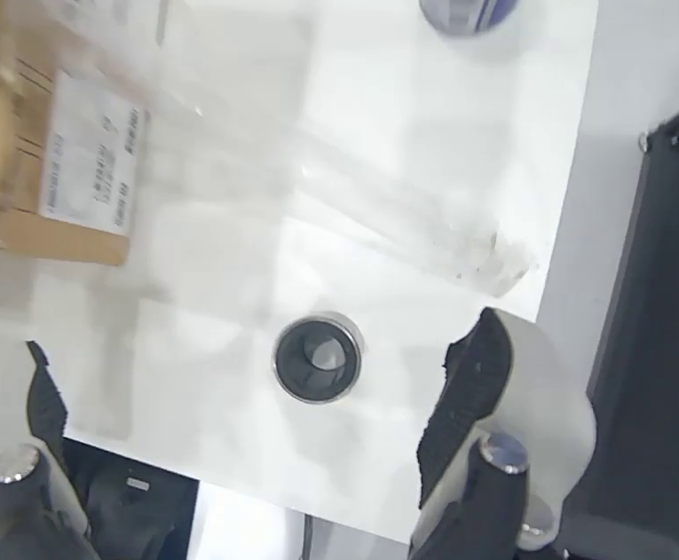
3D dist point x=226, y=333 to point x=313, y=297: 74 mm
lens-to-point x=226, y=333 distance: 320 mm
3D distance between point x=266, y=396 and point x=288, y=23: 279 mm
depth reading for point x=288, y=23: 318 mm
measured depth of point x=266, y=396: 315 mm
